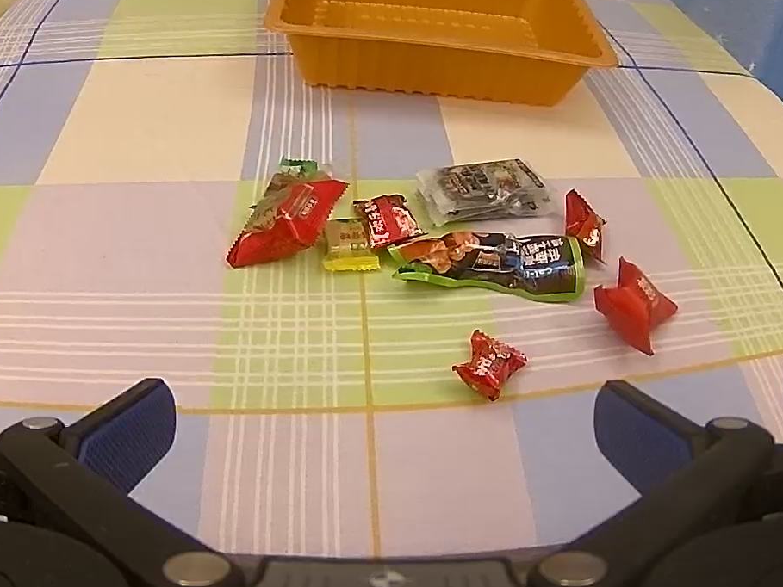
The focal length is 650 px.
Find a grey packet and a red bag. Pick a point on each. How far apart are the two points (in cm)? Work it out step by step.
Grey packet: pixel (485, 191), depth ≈ 39.8 cm
Red bag: pixel (288, 222), depth ≈ 33.6 cm
Offset across the image ≈ 11.5 cm
Depth offset = 39.8 - 33.6 = 6.2 cm
Distance = √(offset across the image² + depth offset²) = √(11.5² + 6.2²) = 13.1 cm
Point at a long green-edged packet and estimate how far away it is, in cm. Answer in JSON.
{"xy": [492, 263], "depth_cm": 35.7}
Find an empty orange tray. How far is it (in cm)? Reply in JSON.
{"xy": [437, 66], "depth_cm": 48.2}
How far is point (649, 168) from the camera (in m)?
0.473
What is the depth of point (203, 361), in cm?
31.4
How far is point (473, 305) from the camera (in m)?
0.357
